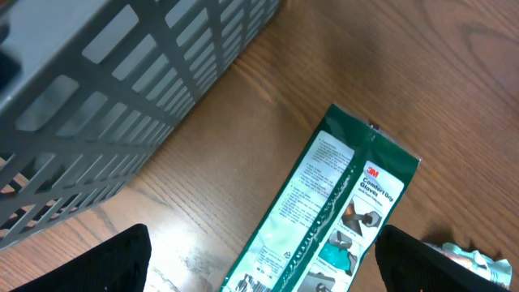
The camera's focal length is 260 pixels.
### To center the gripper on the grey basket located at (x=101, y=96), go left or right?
left

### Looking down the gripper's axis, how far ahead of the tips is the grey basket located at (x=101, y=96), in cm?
5.2 centimetres

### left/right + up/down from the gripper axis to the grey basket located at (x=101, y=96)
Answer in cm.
7.6 centimetres to the left, 3.9 centimetres up

